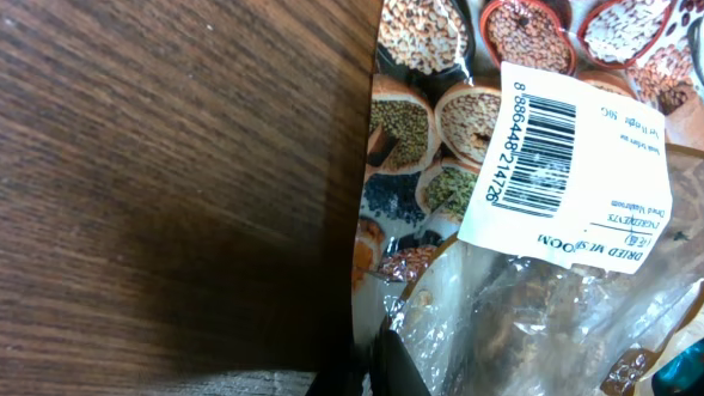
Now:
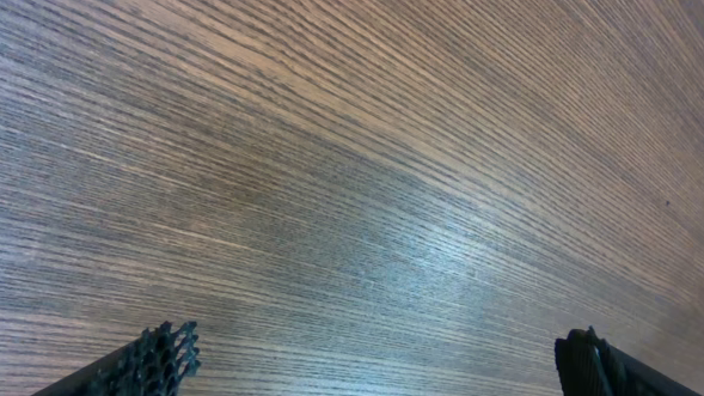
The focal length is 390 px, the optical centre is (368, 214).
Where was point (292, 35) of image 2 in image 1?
out of view
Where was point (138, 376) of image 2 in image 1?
on the gripper
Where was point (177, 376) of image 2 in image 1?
on the gripper
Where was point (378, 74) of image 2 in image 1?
out of view
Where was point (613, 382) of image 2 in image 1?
on the gripper
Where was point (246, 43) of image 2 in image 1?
out of view
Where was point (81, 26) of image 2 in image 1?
out of view
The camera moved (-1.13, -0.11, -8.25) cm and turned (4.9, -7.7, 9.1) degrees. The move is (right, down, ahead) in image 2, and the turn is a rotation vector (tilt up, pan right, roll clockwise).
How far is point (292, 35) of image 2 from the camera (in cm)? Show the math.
In image 1: out of view, so can't triangulate
Estimated depth ≈ 12.7 cm
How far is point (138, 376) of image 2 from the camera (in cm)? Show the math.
In image 1: it moves with the camera, so can't triangulate
Estimated depth ≈ 8.0 cm
